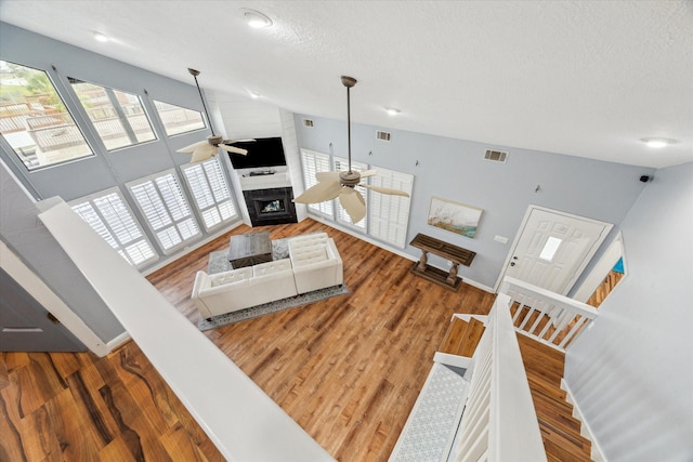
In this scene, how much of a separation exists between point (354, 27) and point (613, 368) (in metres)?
3.08

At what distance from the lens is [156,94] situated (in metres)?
4.81

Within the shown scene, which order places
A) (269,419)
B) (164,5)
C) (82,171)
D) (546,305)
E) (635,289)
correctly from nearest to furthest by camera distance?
1. (269,419)
2. (164,5)
3. (635,289)
4. (546,305)
5. (82,171)

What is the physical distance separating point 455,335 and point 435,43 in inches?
139

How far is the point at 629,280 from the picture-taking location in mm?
2385

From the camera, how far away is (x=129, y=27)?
6.79ft

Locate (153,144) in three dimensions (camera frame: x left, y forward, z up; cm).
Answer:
(384, 497, 172)

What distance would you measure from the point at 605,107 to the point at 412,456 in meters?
3.38

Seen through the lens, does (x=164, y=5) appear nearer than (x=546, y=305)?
Yes

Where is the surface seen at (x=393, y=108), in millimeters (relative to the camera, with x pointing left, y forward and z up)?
(-524, 2777, 1360)

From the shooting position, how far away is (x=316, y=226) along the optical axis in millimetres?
6922

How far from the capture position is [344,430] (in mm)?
3104

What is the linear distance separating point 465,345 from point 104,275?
3753mm

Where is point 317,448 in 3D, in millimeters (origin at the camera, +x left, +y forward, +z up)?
(52, 454, -395)

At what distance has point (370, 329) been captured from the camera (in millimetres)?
4262

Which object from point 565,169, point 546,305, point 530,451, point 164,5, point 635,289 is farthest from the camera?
point 565,169

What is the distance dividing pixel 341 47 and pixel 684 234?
279cm

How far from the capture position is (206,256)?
5922 mm

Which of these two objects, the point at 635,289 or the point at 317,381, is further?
the point at 317,381

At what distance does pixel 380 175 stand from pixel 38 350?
492cm

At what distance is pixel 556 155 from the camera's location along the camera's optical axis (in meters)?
3.49

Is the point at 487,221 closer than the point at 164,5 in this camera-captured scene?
No

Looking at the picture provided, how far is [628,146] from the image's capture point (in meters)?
2.16
